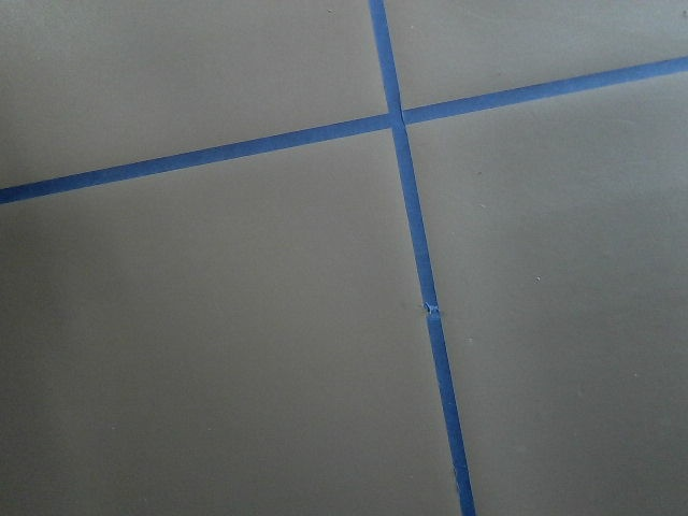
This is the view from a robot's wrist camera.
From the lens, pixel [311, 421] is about 35.4 cm away.
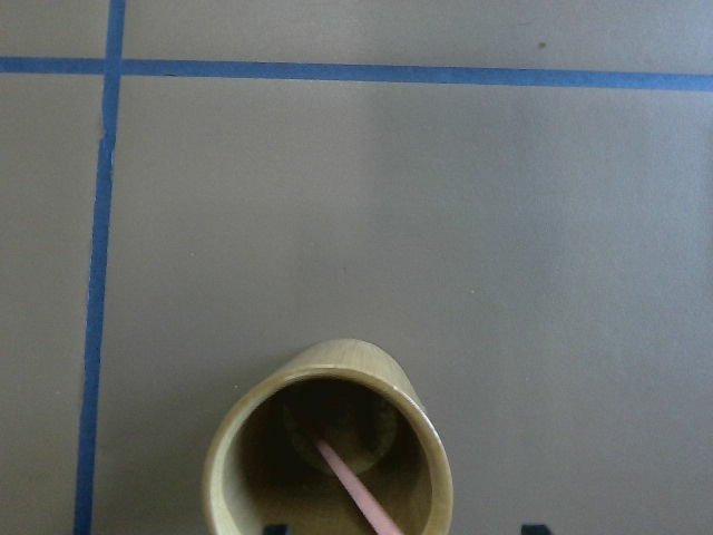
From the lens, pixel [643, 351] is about 30.0 cm away.
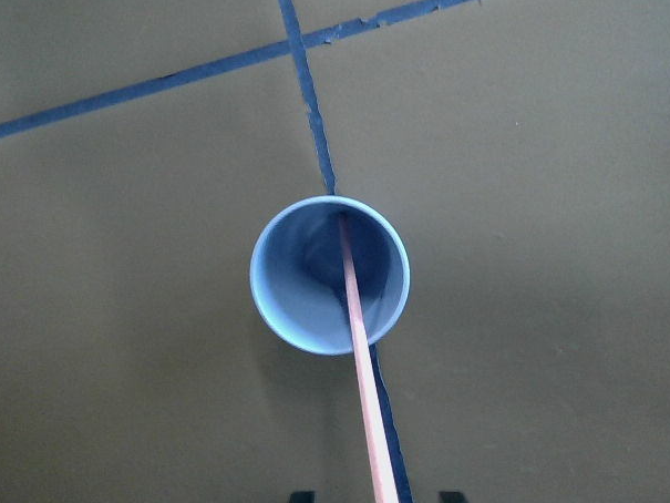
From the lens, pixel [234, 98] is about 36.5 cm away.
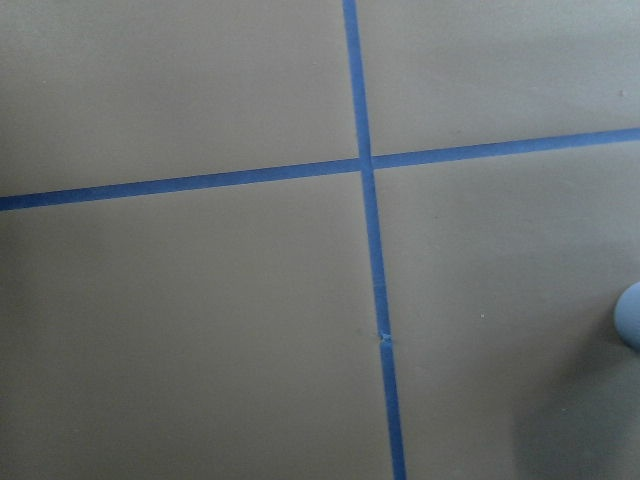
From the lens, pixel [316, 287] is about 35.3 cm away.
